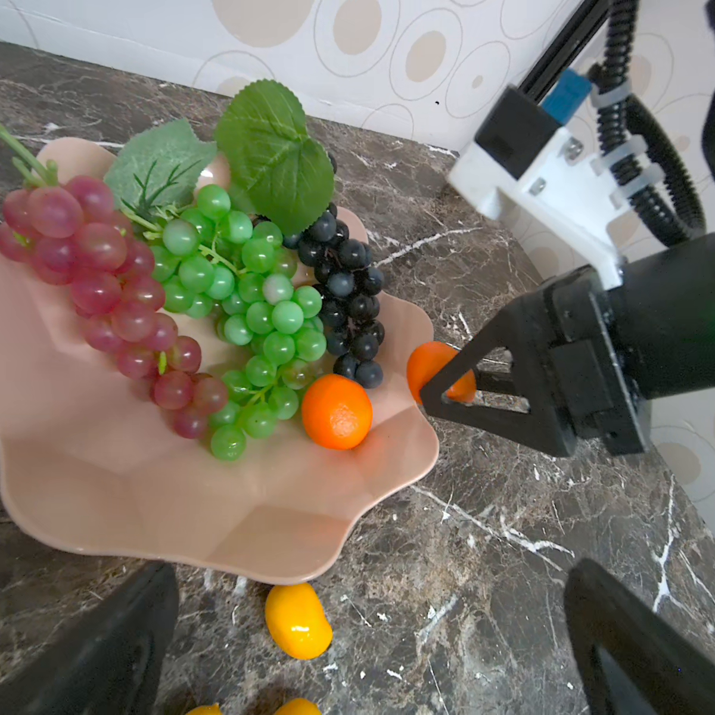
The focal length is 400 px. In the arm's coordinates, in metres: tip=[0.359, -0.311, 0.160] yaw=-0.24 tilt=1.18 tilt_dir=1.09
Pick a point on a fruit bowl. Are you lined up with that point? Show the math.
Fruit bowl: pixel (81, 471)
Where the gripper would land if lowered vertically: (212, 639)
Offset right in the image ≈ -0.075 m
Offset up in the image ≈ 0.050 m
Image right, in the arm's axes = (cos(yaw), sin(yaw)) = (cos(-0.24), sin(-0.24)) = (0.971, -0.238)
Image up, in the arm's axes = (-sin(yaw), cos(yaw)) = (0.238, 0.971)
Move = offset right × image right + offset up × image up = -0.075 × (0.971, -0.238) + 0.050 × (0.238, 0.971) = (-0.061, 0.066) m
Goal = tip + move = (0.359, -0.311) + (-0.061, 0.066) = (0.298, -0.245) m
Distance to move = √((-0.061)² + 0.066²) = 0.090 m
Lined up (within 0.02 m)? 0.090 ≥ 0.02, so no
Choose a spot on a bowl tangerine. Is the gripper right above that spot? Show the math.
Bowl tangerine: pixel (336, 412)
Where the gripper would land if lowered vertically: (212, 639)
Offset right in the image ≈ 0.035 m
Offset up in the image ≈ 0.102 m
Image right, in the arm's axes = (cos(yaw), sin(yaw)) = (cos(-0.24), sin(-0.24)) = (0.971, -0.238)
Image up, in the arm's axes = (-sin(yaw), cos(yaw)) = (0.238, 0.971)
Move = offset right × image right + offset up × image up = 0.035 × (0.971, -0.238) + 0.102 × (0.238, 0.971) = (0.058, 0.091) m
Goal = tip + move = (0.359, -0.311) + (0.058, 0.091) = (0.417, -0.220) m
Distance to move = √(0.058² + 0.091²) = 0.108 m
Lined up (within 0.02 m)? 0.108 ≥ 0.02, so no
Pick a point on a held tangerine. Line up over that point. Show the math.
Held tangerine: pixel (426, 365)
Where the gripper would land if lowered vertically: (212, 639)
Offset right in the image ≈ 0.072 m
Offset up in the image ≈ 0.119 m
Image right, in the arm's axes = (cos(yaw), sin(yaw)) = (cos(-0.24), sin(-0.24)) = (0.971, -0.238)
Image up, in the arm's axes = (-sin(yaw), cos(yaw)) = (0.238, 0.971)
Move = offset right × image right + offset up × image up = 0.072 × (0.971, -0.238) + 0.119 × (0.238, 0.971) = (0.098, 0.098) m
Goal = tip + move = (0.359, -0.311) + (0.098, 0.098) = (0.457, -0.213) m
Distance to move = √(0.098² + 0.098²) = 0.139 m
Lined up before moving (within 0.02 m)? 0.139 ≥ 0.02, so no
